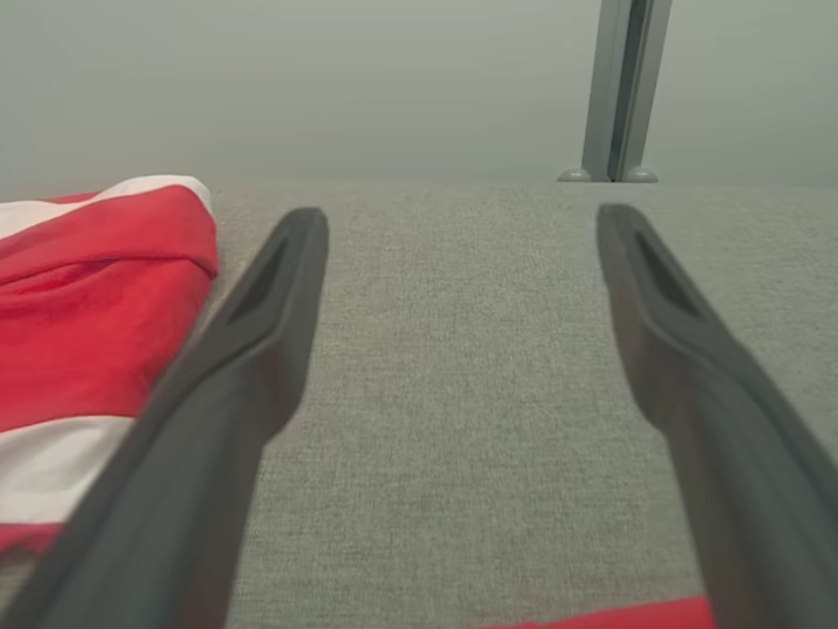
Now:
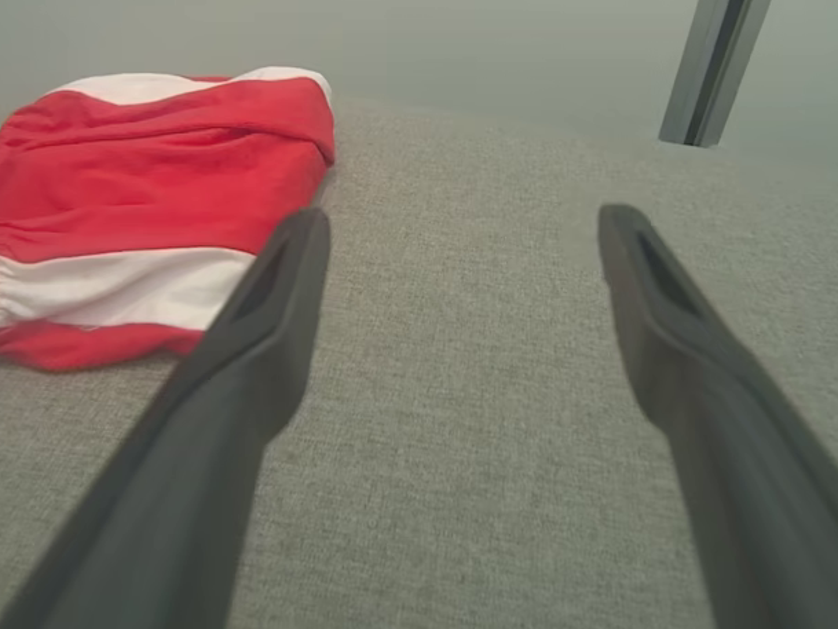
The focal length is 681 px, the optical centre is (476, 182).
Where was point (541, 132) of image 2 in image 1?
[449, 196]
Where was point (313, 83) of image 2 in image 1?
[184, 190]
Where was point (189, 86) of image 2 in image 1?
[46, 212]
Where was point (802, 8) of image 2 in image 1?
[701, 23]
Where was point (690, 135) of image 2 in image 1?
[610, 173]
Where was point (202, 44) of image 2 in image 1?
[96, 137]
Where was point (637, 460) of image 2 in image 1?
[572, 588]
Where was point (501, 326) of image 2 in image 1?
[411, 445]
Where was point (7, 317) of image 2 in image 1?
out of view
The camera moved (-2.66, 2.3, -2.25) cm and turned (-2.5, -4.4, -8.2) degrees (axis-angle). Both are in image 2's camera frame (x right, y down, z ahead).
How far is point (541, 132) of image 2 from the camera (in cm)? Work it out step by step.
Same point in image 1: (449, 196)
Lens distortion: small
With the camera's turn undone = (449, 196) rotated by (2.5, 4.4, 8.2) degrees = (502, 166)
Shift in x = 502 - 541 = -39 px
Pixels from centre = 502 - 476 = 26 px
Depth = (focal length * move right - pixels from centre * move ahead) / shift = (681 * (-2.66) - 26 * (-2.25)) / (-39) = (-1811.46 - (-58.5)) / (-39) = -1752.96 / (-39) = 44.9 cm
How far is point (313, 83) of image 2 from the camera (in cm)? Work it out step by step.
Same point in image 1: (184, 190)
Lens distortion: small
With the camera's turn undone = (184, 190) rotated by (2.5, 4.4, 8.2) degrees = (247, 124)
Shift in x = 247 - 313 = -66 px
Pixels from centre = 247 - 476 = -229 px
Depth = (focal length * move right - pixels from centre * move ahead) / shift = (681 * (-2.66) - (-229) * (-2.25)) / (-66) = (-1811.46 - 515.25) / (-66) = -2326.71 / (-66) = 35.3 cm
